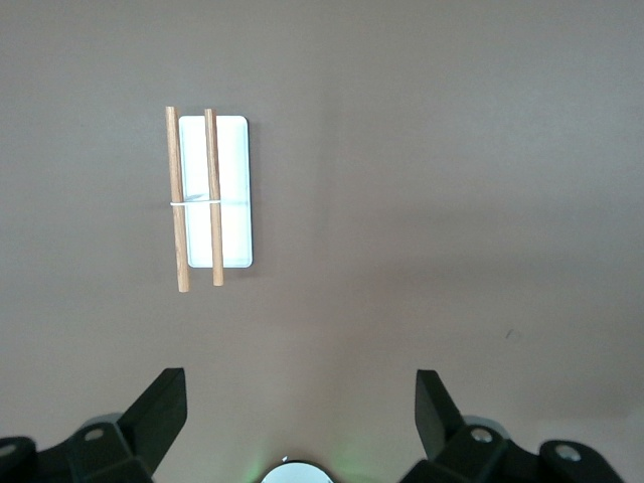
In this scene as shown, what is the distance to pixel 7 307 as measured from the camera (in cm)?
66.4

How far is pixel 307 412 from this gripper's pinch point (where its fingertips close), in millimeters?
592

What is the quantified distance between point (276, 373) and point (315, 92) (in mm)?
479

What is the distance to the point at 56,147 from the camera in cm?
61.6

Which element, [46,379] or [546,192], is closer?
[546,192]

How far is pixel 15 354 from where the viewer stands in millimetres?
680

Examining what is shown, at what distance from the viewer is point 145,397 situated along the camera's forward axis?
127 millimetres

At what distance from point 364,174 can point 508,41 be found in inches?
11.62

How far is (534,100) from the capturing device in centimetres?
60.6

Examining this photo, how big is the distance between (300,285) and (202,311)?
6.87 inches

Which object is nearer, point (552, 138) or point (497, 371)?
point (552, 138)

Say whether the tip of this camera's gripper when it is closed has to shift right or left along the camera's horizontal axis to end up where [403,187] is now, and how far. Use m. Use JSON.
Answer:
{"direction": "right", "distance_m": 0.136}

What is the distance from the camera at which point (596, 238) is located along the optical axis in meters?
0.649

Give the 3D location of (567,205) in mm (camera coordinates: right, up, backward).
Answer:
(399, 66, -638)

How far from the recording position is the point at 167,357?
2.244 ft

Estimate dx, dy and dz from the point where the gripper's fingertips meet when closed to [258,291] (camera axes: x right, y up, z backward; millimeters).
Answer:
(-103, -15, -497)

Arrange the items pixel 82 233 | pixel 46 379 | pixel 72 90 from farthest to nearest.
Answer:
1. pixel 46 379
2. pixel 82 233
3. pixel 72 90

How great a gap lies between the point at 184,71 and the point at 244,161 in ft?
0.532

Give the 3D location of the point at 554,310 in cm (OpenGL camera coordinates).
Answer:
(39.9, -11.2, -67.1)

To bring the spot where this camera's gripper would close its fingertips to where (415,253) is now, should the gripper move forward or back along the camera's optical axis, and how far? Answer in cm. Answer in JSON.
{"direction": "forward", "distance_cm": 48.7}

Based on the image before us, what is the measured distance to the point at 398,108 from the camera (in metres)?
0.607

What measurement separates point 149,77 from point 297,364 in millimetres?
527

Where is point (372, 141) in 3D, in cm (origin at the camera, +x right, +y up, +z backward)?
(7.5, 16.5, -61.7)

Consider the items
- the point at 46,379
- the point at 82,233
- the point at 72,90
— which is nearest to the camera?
the point at 72,90

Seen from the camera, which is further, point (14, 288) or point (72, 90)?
point (14, 288)

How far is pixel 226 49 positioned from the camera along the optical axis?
1.937 ft

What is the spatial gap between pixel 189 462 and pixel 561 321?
722 millimetres
